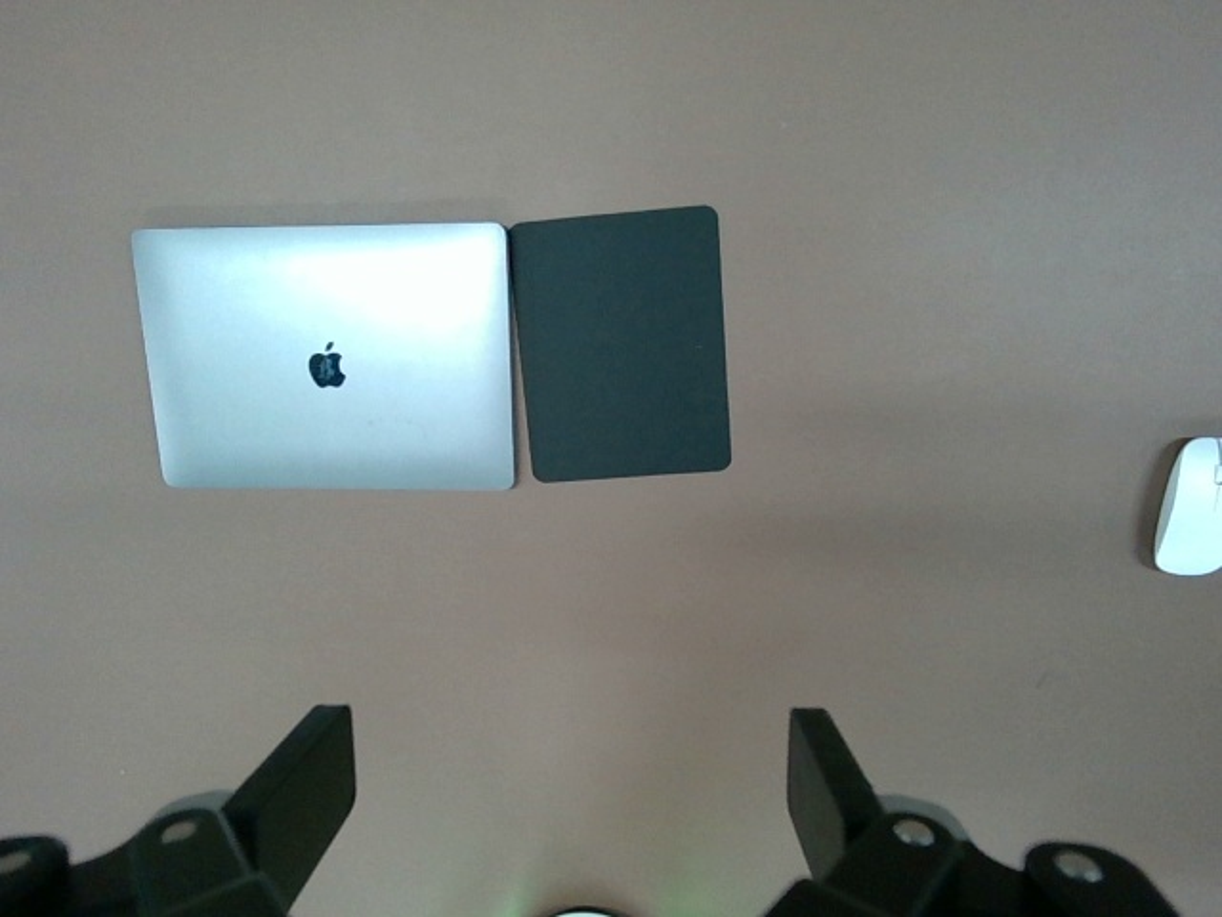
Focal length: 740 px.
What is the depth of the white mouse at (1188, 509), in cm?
60.5
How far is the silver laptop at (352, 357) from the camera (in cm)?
62.3
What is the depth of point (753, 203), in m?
0.564
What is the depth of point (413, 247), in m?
0.572
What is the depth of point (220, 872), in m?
0.094
